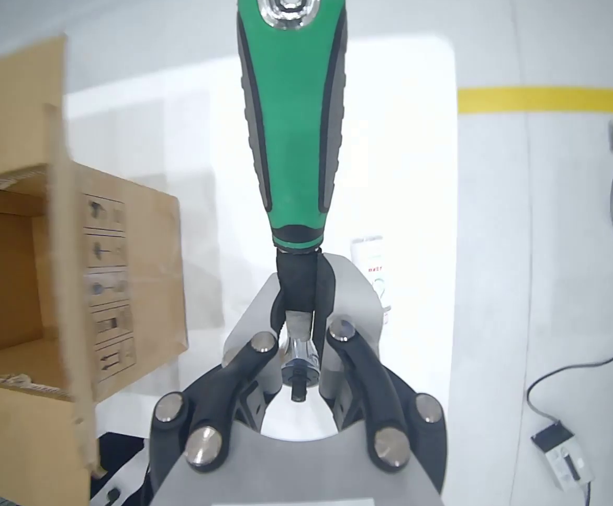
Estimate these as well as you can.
Depth estimate for the surface at (158, 15), please. Use centimeters. It's roughly 109.9 cm from the lens.
quick check: the green handle at pixel (291, 116) or the surface at (534, 358) closer to cam? The green handle at pixel (291, 116), it seems.
For the surface at (220, 483) and the surface at (550, 252), whose distance to the camera is larger? That would be the surface at (550, 252).
